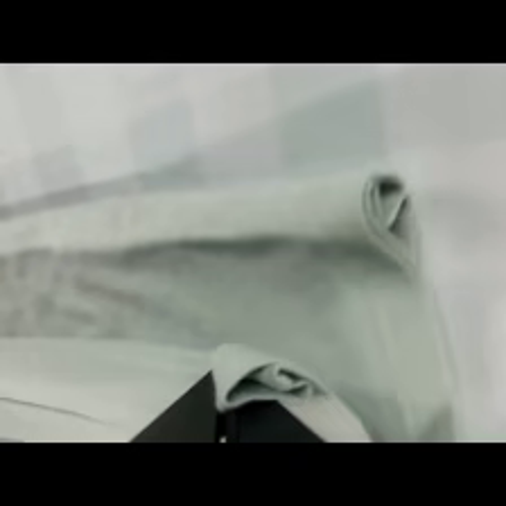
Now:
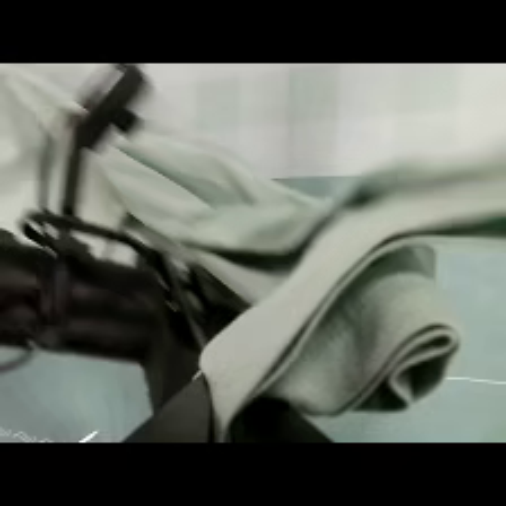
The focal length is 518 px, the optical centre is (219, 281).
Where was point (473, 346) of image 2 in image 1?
out of view
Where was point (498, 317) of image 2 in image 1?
out of view
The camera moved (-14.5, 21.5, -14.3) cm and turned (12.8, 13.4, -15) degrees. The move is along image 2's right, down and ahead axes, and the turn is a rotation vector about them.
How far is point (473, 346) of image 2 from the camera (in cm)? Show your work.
Same point in image 1: out of view, so can't triangulate
Estimated depth ≈ 34.0 cm
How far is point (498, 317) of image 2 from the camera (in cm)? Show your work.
Same point in image 1: out of view, so can't triangulate
Estimated depth ≈ 33.3 cm
